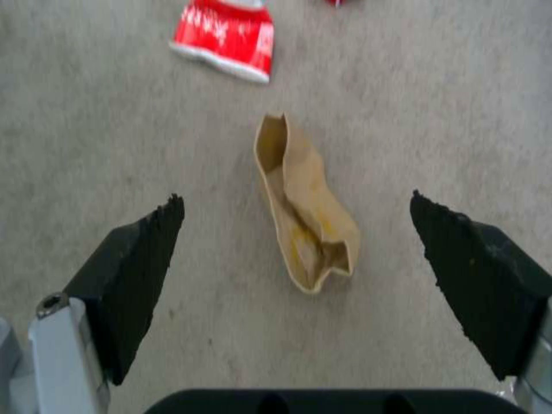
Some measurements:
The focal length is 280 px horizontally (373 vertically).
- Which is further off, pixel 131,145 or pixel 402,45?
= pixel 402,45
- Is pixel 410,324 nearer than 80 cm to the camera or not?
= yes
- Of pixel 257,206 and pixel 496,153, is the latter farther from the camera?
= yes
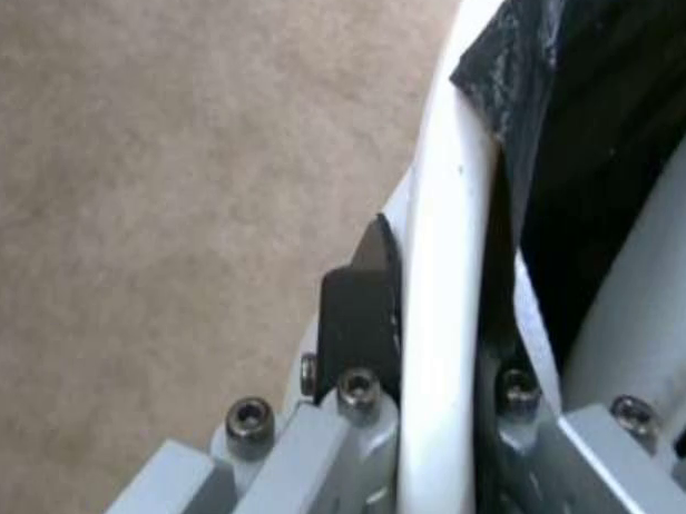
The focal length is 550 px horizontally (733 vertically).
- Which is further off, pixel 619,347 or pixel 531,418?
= pixel 619,347
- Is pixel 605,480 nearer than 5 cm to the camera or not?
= no
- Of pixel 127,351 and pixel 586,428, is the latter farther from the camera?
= no
